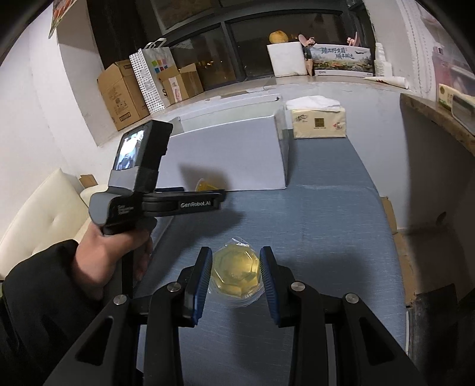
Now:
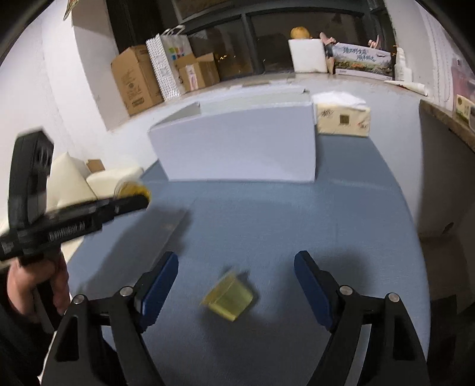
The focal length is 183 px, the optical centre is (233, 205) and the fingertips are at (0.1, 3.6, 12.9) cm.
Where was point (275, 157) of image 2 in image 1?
[245, 168]
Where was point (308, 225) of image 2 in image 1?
[277, 231]
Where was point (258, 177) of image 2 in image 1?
[232, 187]
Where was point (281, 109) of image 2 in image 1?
[248, 124]
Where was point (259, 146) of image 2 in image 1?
[229, 160]
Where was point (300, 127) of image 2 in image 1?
[266, 139]
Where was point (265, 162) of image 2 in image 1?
[236, 174]
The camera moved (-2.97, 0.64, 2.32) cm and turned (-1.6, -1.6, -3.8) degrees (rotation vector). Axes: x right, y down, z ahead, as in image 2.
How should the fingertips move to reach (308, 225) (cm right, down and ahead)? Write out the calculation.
Same point in image 1: (277, 231)
Lens distortion: too large to triangulate
Depth by eye ≈ 20.5 cm
Right of the camera ≈ 8.9 cm
Down from the camera ≈ 2.4 cm
From the fingertips = (right, down, depth) − fingertips = (8.9, 2.4, 20.5) − (0.1, 3.6, 12.9) = (8.8, -1.2, 7.6) cm
Between the fingers? no
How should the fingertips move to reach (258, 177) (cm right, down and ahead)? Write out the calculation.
Same point in image 1: (232, 187)
Lens distortion: small
Corrected for the turn = (232, 187) rotated by (1.6, 1.6, 3.8) degrees = (238, 182)
Disparity in x = 238 − 258 = -20 px
Pixels from centre = 238 − 233 = 5 px
Depth = (focal length × move right − pixels from centre × move ahead) / disparity = (183 × (-2.97) − 5 × 2.32) / (-20) = (-543.51 − 11.6) / (-20) = -555.11 / (-20) = 27.8 cm
Right of the camera = (x − centre x) × depth / focal length = (258 − 233) × 27.8 / 183 = 3.8 cm
Down from the camera = (y − centre y) × depth / focal length = (177 − 205) × 27.8 / 183 = -4.3 cm
From the fingertips = (right, down, depth) − fingertips = (3.8, -4.3, 27.8) − (0.1, 3.6, 12.9) = (3.7, -7.9, 14.9) cm
Between the fingers? no
